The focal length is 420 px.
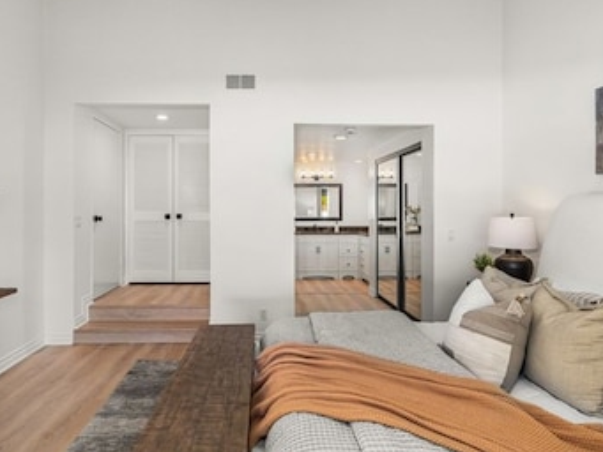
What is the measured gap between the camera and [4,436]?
7.11 ft

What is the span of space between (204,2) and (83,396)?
3.26 meters

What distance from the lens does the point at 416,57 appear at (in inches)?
150

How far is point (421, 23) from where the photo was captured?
378 centimetres

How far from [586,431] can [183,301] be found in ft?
12.1

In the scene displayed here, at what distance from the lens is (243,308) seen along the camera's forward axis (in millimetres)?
3750

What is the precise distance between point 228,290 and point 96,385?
1301mm

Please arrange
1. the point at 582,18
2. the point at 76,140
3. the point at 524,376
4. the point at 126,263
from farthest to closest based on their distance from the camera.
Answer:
the point at 126,263 > the point at 76,140 > the point at 582,18 > the point at 524,376

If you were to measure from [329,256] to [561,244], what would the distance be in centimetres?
451

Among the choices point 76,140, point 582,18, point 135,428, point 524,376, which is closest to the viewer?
point 524,376

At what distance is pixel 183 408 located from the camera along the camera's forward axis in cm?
145

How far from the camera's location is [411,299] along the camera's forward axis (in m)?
4.54

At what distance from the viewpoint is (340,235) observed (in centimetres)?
694

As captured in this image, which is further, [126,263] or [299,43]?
[126,263]

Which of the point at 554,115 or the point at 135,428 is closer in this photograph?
the point at 135,428

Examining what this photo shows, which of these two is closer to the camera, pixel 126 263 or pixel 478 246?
pixel 478 246

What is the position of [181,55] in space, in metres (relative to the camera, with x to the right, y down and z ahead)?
(-1.08, -1.52, 3.54)

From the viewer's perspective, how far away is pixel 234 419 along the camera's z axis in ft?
4.57

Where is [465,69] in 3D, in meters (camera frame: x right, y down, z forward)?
(1.45, -1.42, 3.84)

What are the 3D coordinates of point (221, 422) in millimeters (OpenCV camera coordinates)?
(-269, 637, 1368)

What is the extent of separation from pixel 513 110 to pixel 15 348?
4.52 meters

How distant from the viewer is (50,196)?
349 centimetres

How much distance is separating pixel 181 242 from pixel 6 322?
2551mm
